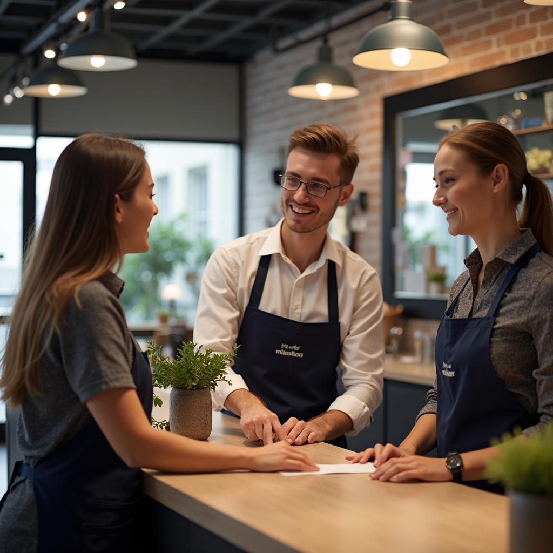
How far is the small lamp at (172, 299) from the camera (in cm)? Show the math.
Edges: (177, 285), (169, 316)
Actual size ~ 28.7 cm
Size in pixels = sqrt((177 - 169)**2 + (316 - 285)**2) = 32 px
Focal length ~ 820 px
Distance = focal length * actual size / size in pixels = 820 * 28.7 / 32 = 735.4 cm
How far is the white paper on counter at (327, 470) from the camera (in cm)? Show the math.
Edges: (281, 473), (375, 470)
Actual size ~ 23.3 cm
Size in pixels = sqrt((375 - 281)**2 + (473 - 470)**2) = 94 px
Distance = focal length * actual size / size in pixels = 820 * 23.3 / 94 = 203.3 cm
